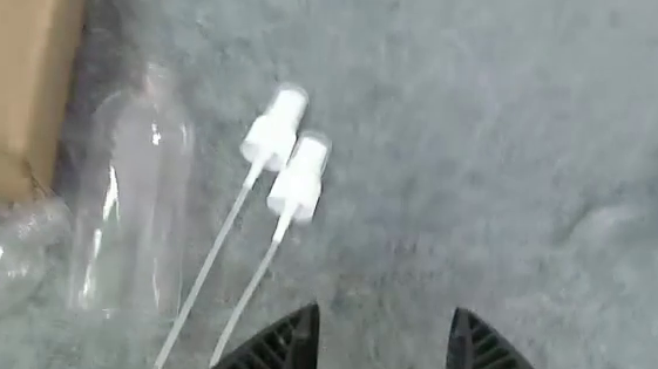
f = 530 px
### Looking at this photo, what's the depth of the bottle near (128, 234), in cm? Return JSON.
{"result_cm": 24.0}

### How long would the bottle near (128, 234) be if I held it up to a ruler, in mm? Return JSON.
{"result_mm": 119}

